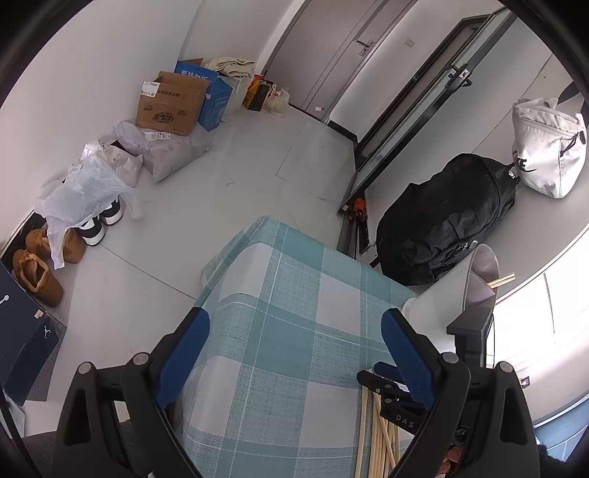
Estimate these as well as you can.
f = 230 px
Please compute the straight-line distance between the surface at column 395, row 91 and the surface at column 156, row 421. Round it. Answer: 2.53 m
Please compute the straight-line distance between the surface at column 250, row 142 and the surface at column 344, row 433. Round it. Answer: 1.37 m
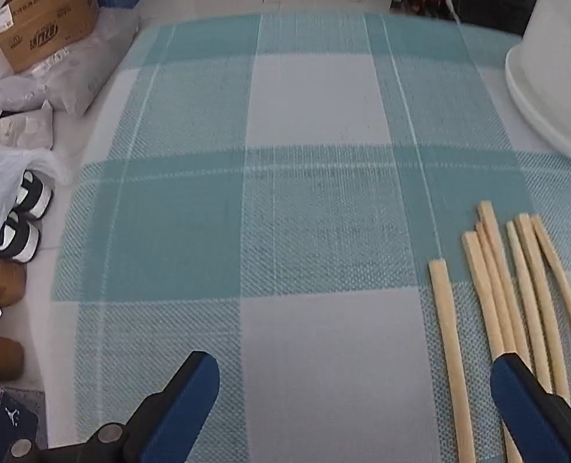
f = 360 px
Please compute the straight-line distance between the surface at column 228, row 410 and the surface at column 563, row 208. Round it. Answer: 0.19 m
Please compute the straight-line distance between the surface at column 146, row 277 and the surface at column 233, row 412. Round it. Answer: 0.06 m
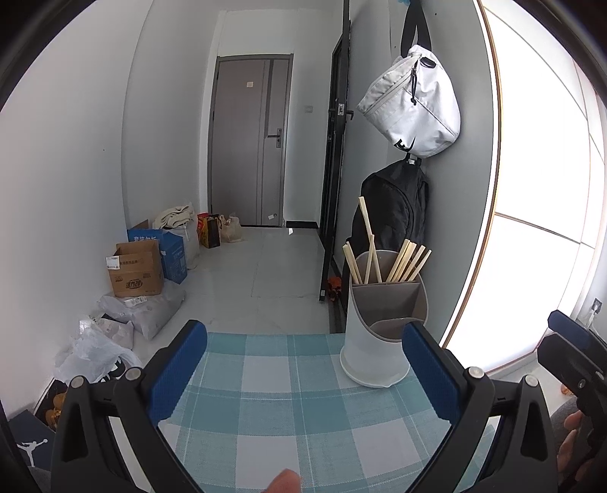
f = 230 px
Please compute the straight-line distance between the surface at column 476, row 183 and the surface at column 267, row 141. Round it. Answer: 2.28 m
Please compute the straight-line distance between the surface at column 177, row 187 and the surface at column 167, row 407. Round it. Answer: 2.07 m
